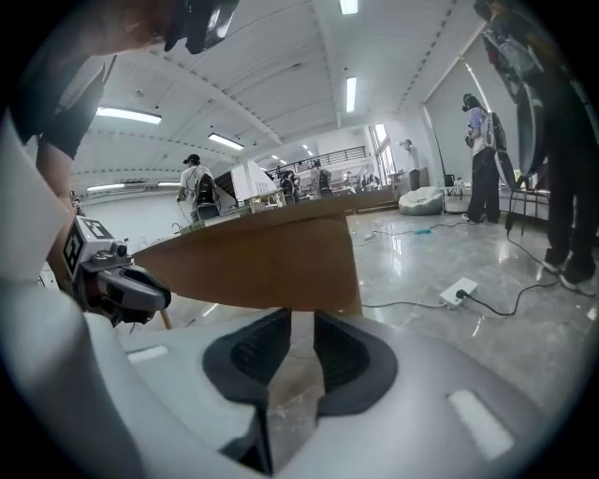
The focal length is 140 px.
Where along the depth axis is the surface at (300,354), counting from the camera, in m? Format: JSON
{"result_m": 0.40}
What's the depth to the surface at (305,125), in m? Format: JSON
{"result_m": 3.51}
Need depth of the surface at (401,168) from the camera. Answer in m. Format: JSON
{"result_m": 3.77}
How far is it from the surface at (405,168) over to the surface at (385,221), in m? Format: JSON
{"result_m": 2.95}
please estimate depth for the surface at (385,221)
Answer in m. Format: JSON
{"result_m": 2.20}
